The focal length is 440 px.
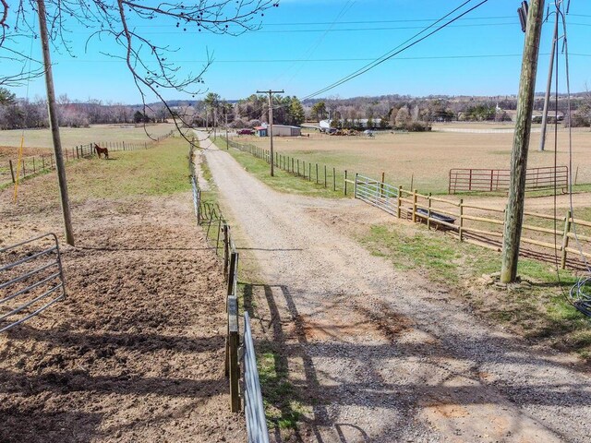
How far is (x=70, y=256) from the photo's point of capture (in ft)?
35.4

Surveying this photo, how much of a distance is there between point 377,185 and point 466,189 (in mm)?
8727

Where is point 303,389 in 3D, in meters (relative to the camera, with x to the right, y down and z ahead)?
(0.10, 2.08, 5.45)

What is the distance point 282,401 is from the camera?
5180mm

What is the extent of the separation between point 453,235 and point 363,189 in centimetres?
837

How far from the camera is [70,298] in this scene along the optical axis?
26.2ft

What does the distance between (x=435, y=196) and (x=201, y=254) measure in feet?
50.1

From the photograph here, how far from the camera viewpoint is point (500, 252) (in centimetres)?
1128

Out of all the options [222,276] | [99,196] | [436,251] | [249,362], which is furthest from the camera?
[99,196]

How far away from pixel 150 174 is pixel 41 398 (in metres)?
25.3

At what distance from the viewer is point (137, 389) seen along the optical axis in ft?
17.4

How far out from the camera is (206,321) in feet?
23.7

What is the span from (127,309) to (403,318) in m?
4.75

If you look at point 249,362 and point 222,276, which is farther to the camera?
point 222,276

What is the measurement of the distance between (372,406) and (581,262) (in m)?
8.41

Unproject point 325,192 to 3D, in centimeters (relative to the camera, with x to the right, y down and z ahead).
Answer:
(160, -155, 2328)

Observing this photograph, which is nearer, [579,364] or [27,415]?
[27,415]

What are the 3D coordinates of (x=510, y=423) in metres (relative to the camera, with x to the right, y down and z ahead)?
(2.36, 2.22, 4.81)

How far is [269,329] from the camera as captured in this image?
284 inches

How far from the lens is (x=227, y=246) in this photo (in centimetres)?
917

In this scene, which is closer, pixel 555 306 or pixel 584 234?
pixel 555 306

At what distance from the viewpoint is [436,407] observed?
5082 millimetres

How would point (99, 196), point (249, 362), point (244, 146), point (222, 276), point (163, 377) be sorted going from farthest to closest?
point (244, 146) → point (99, 196) → point (222, 276) → point (163, 377) → point (249, 362)
